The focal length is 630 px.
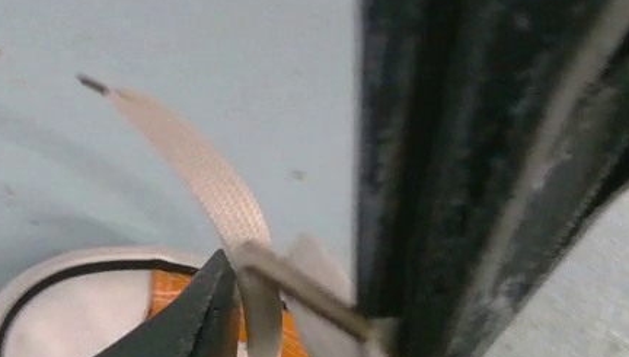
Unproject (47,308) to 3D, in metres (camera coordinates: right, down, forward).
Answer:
(-0.088, 0.043, 0.201)

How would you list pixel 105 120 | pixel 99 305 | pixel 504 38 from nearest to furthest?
pixel 504 38, pixel 99 305, pixel 105 120

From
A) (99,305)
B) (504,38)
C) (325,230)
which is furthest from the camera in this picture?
(325,230)

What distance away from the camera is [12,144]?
0.244 m

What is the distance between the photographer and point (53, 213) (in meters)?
0.244

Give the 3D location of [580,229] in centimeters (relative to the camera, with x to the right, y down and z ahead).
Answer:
(2.9, 0.6, 7.0)

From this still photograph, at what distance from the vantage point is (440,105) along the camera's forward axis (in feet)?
0.173

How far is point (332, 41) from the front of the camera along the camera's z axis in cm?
29.4

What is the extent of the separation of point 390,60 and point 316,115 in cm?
23.4

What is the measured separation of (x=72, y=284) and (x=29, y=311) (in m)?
0.016

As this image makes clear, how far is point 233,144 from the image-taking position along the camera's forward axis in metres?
0.272

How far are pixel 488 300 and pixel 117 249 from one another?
185 mm

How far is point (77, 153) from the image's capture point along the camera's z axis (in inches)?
9.89

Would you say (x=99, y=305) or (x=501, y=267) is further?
(x=99, y=305)

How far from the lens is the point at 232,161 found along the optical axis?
0.887 ft

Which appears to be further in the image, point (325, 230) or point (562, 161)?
point (325, 230)

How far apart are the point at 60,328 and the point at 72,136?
0.086 meters

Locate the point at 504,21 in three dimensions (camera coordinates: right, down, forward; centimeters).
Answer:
(1.3, -1.1, 4.4)

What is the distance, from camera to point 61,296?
0.667 ft

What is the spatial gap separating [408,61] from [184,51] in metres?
0.234

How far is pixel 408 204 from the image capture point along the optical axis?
5.9 centimetres
